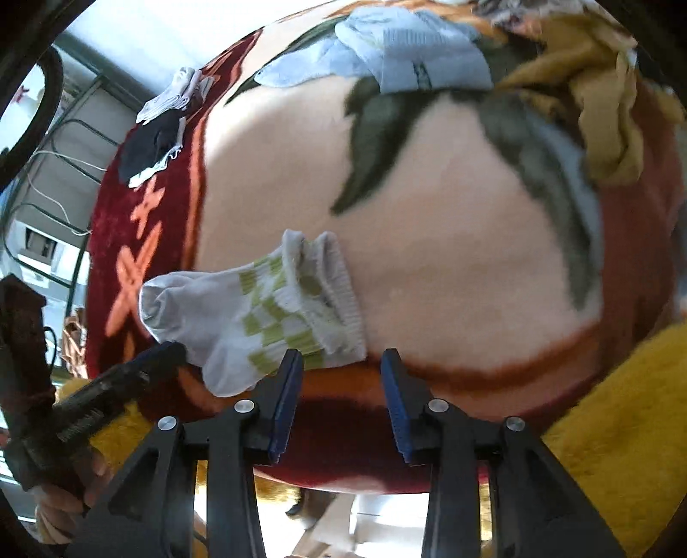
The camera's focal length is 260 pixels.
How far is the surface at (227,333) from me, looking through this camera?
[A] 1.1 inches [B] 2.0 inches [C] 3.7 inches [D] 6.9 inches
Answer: D
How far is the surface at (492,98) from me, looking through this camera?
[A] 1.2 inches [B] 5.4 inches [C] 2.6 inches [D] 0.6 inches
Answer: B
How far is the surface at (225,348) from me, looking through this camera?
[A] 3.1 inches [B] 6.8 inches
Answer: B
